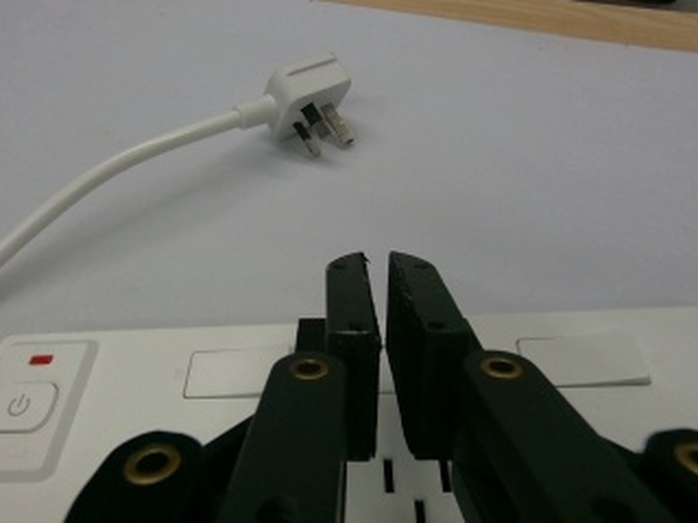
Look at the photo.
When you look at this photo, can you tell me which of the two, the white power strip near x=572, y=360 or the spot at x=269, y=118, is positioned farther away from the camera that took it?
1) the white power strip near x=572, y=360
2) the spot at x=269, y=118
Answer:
2)
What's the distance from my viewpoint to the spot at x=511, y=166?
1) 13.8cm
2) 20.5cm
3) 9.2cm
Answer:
2)
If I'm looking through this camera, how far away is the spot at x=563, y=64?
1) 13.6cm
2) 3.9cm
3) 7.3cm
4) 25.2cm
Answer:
4)
